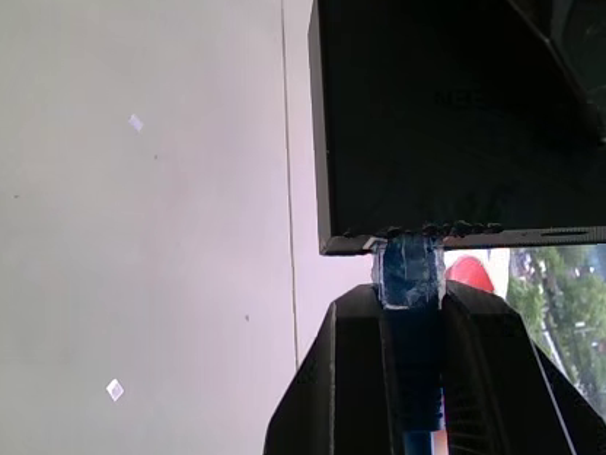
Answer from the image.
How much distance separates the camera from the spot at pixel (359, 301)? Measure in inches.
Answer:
3.8
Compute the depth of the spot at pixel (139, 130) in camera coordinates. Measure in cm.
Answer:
24.4
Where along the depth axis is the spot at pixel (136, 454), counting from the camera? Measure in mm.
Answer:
189
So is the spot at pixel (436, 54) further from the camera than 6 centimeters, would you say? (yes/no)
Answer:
yes
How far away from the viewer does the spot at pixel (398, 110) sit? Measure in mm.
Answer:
94
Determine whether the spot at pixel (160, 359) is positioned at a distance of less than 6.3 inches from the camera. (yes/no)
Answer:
no
